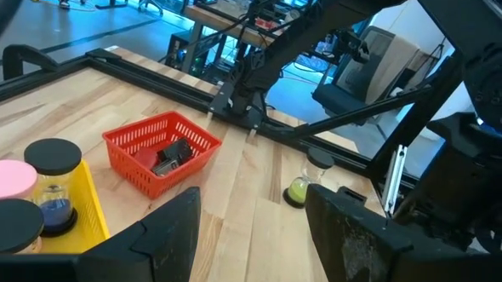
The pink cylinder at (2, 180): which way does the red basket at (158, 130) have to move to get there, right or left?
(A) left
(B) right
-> (A) left
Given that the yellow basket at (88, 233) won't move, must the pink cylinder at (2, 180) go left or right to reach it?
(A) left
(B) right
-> (B) right
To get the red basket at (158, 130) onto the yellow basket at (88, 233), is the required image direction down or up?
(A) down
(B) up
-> (A) down
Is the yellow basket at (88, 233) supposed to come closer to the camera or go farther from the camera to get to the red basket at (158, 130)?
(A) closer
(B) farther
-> (B) farther
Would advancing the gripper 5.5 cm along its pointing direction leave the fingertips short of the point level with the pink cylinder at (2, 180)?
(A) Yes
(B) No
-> (A) Yes
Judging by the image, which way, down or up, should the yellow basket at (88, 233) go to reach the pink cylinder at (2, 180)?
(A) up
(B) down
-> (A) up
